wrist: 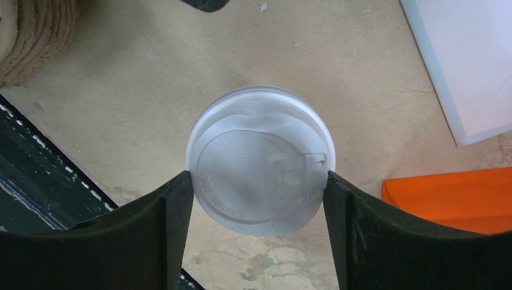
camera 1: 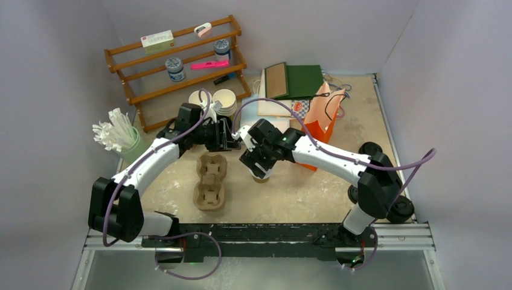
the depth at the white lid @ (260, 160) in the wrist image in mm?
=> Roughly 135 mm.
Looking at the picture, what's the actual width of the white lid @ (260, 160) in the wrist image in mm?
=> Roughly 77 mm.
